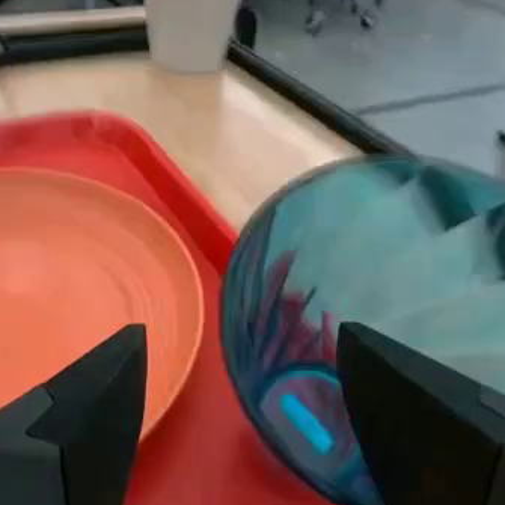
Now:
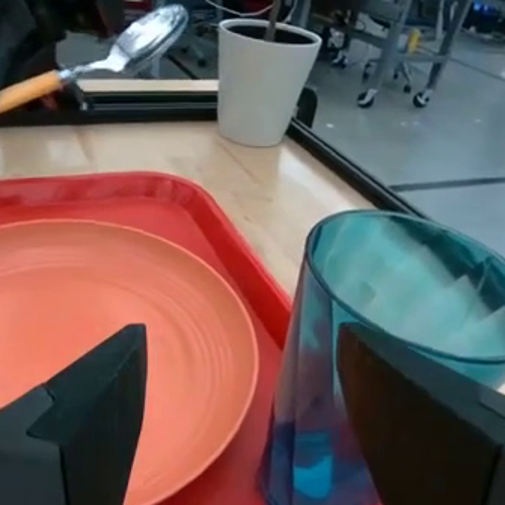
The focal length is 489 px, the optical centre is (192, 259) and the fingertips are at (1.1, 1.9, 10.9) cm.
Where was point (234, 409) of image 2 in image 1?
[182, 352]
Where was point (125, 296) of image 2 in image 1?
[58, 250]
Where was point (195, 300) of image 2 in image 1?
[133, 246]
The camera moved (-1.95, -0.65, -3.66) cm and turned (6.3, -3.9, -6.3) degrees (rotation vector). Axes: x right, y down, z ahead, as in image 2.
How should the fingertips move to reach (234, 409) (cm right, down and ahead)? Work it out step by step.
Match in image 1: (182, 352)
Lens distortion: small
Corrected for the turn = (182, 352) rotated by (-6.3, 3.9, 6.3) degrees = (202, 409)
Shift in x = 202 − 234 = -32 px
Pixels from centre = 202 − 192 = 10 px
Depth = (focal length × move right − pixels from centre × move ahead) / shift = (489 × (-1.95) − 10 × (-3.66)) / (-32) = (-953.55 − (-36.6)) / (-32) = -916.95 / (-32) = 28.7 cm
Right of the camera = (x − centre x) × depth / focal length = (234 − 192) × 28.7 / 489 = 2.5 cm
Down from the camera = (y − centre y) × depth / focal length = (409 − 259) × 28.7 / 489 = 8.8 cm
Offset = (right, down, depth) − fingertips = (2.5, 8.8, 28.7) − (1.1, 1.9, 10.9) = (1.4, 6.9, 17.8) cm
Between the fingers? no
